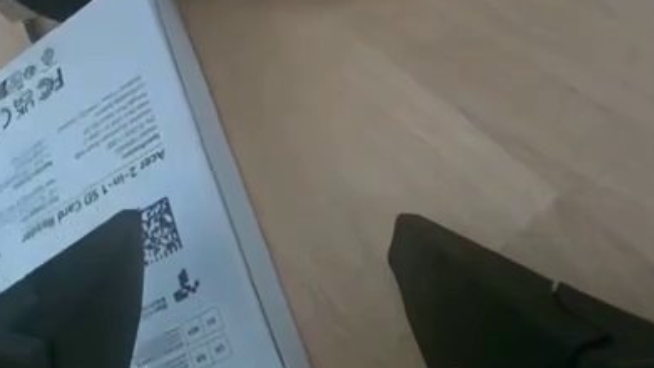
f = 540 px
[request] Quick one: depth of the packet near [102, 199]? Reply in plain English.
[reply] Measured from the camera, the packet near [102, 199] is 119 mm away.
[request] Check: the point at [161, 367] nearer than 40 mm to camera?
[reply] No
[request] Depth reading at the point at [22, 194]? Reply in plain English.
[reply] From the viewpoint of this photo, the point at [22, 194] is 128 mm away.
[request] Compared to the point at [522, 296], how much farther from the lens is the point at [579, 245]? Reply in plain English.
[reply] Behind the point at [522, 296], at a greater camera distance, sits the point at [579, 245], by 28 mm.
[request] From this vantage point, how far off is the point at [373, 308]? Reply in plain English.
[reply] The camera depth at the point at [373, 308] is 114 mm.
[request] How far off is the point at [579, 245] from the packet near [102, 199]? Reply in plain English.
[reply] The distance from the packet near [102, 199] to the point at [579, 245] is 97 mm.
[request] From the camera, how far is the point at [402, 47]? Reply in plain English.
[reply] The camera is separated from the point at [402, 47] by 129 mm.
